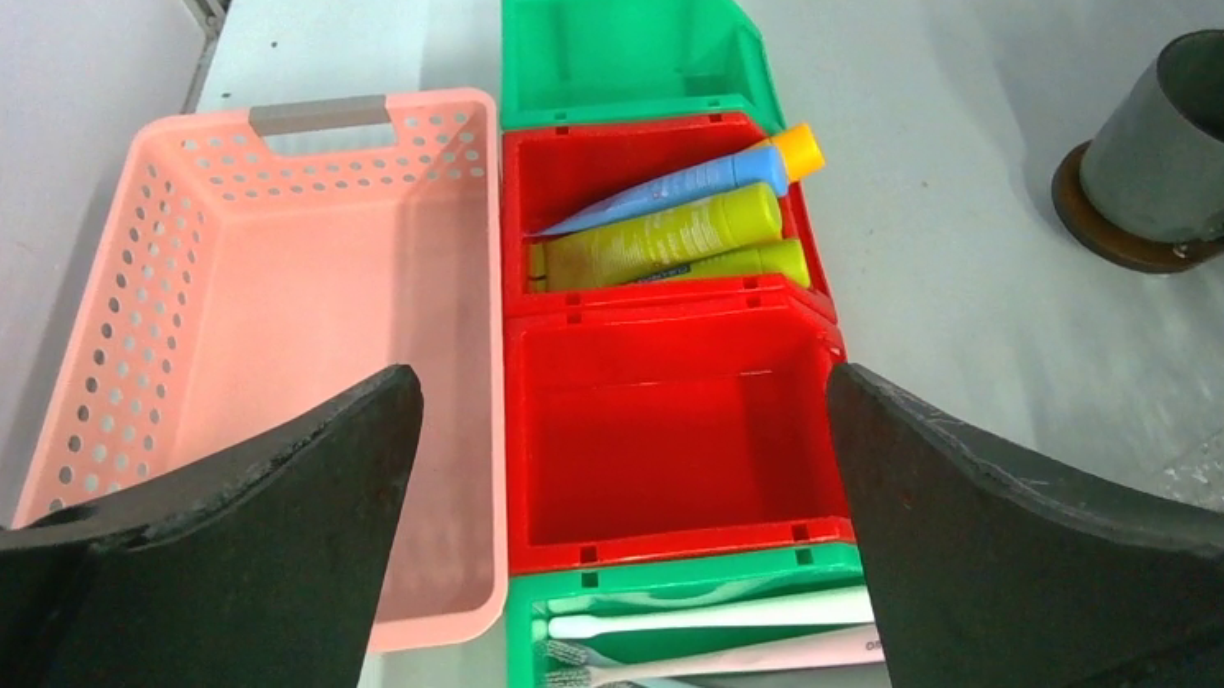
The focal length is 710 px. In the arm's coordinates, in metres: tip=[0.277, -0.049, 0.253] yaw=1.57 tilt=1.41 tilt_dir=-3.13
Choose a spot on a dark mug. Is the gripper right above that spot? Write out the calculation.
Dark mug: pixel (1206, 138)
Spot straight below the gripper: (638, 546)
Offset right in the image: about 0.288 m
Offset up in the image: about 0.187 m
Image right, in the arm's axes = (cos(yaw), sin(yaw)) = (cos(1.57), sin(1.57)) = (0.001, 1.000)
Image up, in the arm's axes = (-sin(yaw), cos(yaw)) = (-1.000, 0.001)
Move = offset right * image right + offset up * image up = 0.288 * (0.001, 1.000) + 0.187 * (-1.000, 0.001) = (-0.187, 0.288) m
Target = tip + move = (0.277, -0.049) + (-0.187, 0.288) = (0.090, 0.239) m
Length of the move = sqrt((-0.187)^2 + 0.288^2) = 0.343 m
Lined up (within 0.02 m)? 0.343 >= 0.02, so no
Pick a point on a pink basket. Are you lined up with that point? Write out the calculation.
Pink basket: pixel (298, 270)
Spot straight below the gripper: (638, 546)
Offset right in the image: about -0.218 m
Offset up in the image: about 0.185 m
Image right, in the arm's axes = (cos(yaw), sin(yaw)) = (cos(1.57), sin(1.57)) = (0.001, 1.000)
Image up, in the arm's axes = (-sin(yaw), cos(yaw)) = (-1.000, 0.001)
Move = offset right * image right + offset up * image up = -0.218 * (0.001, 1.000) + 0.185 * (-1.000, 0.001) = (-0.185, -0.218) m
Target = tip + move = (0.277, -0.049) + (-0.185, -0.218) = (0.092, -0.267) m
Length of the move = sqrt((-0.185)^2 + (-0.218)^2) = 0.286 m
Lined up (within 0.02 m)? 0.286 >= 0.02, so no
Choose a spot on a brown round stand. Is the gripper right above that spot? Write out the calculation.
Brown round stand: pixel (1139, 253)
Spot straight below the gripper: (638, 546)
Offset right in the image: about 0.299 m
Offset up in the image: about 0.175 m
Image right, in the arm's axes = (cos(yaw), sin(yaw)) = (cos(1.57), sin(1.57)) = (0.001, 1.000)
Image up, in the arm's axes = (-sin(yaw), cos(yaw)) = (-1.000, 0.001)
Move = offset right * image right + offset up * image up = 0.299 * (0.001, 1.000) + 0.175 * (-1.000, 0.001) = (-0.175, 0.299) m
Target = tip + move = (0.277, -0.049) + (-0.175, 0.299) = (0.102, 0.250) m
Length of the move = sqrt((-0.175)^2 + 0.299^2) = 0.346 m
Lined up (within 0.02 m)? 0.346 >= 0.02, so no
